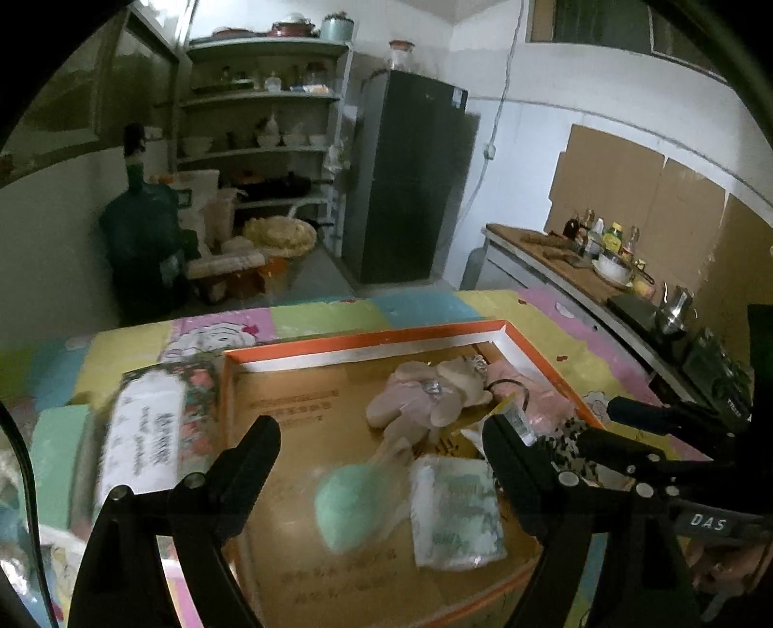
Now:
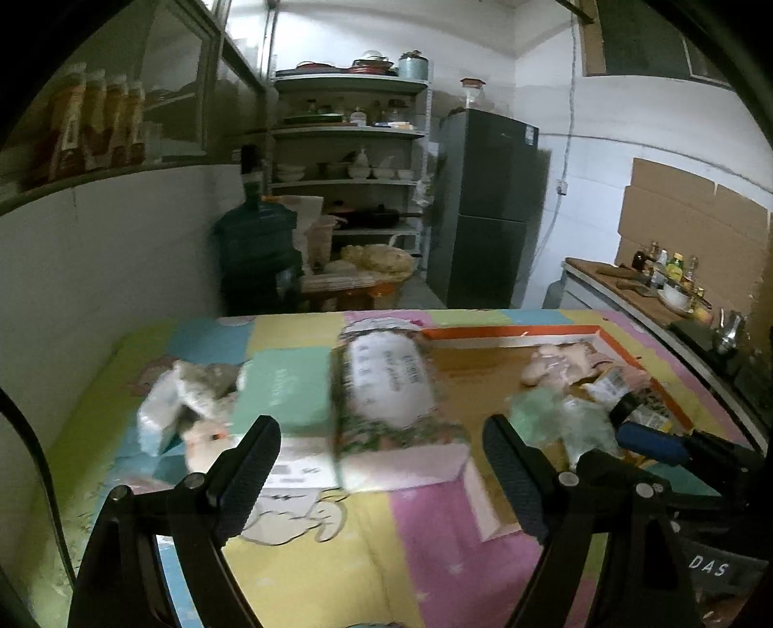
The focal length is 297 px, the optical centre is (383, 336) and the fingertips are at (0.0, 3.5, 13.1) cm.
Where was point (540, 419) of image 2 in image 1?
[361, 502]
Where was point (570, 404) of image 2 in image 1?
[422, 473]
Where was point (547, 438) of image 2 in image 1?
[369, 536]
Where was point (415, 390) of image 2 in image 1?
[154, 476]
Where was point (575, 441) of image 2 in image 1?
[421, 533]
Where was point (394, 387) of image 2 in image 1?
[135, 469]
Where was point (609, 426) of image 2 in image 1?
[489, 501]
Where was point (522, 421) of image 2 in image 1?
[329, 506]
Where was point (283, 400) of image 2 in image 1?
[44, 482]
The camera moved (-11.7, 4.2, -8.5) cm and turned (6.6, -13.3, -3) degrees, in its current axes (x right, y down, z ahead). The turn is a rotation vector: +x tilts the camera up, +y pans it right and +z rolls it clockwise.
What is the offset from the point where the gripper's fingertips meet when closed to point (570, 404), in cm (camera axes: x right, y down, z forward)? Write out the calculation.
Same point in image 1: (422, 473)
Lens distortion: significant, but it mostly cancels in the depth
Without the rotation = (422, 473) rotated by (-6.6, 13.3, 3) degrees = (492, 531)
Shift in y = 531 - 404 = 127 px
Pixels from centre = 531 - 336 = 195 px
Depth = (focal length * move down - pixels from centre * move ahead) / shift = (297 * 4.2 - 195 * (-8.5)) / 127 = (1247.4 - (-1657.5)) / 127 = 2904.9 / 127 = 22.9 cm
Right of the camera ~ 17.2 cm
Down from the camera ~ 6.2 cm
From the fingertips = (right, down, depth) - fingertips = (17.2, 6.2, 22.9) - (0.0, 3.5, 13.1) = (17.2, 2.7, 9.8) cm
Between the fingers? no
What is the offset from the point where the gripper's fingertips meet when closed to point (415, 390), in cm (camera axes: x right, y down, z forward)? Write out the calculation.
Same point in image 1: (154, 476)
Lens distortion: too large to triangulate
Depth by eye ~ 20.7 cm
Right of the camera = (x - centre x) * depth / focal length = (415 - 383) * 20.7 / 297 = 2.2 cm
Down from the camera = (y - centre y) * depth / focal length = (390 - 336) * 20.7 / 297 = 3.8 cm
From the fingertips = (right, down, depth) - fingertips = (2.2, 3.8, 20.7) - (0.0, 3.5, 13.1) = (2.2, 0.3, 7.6) cm
Between the fingers? no
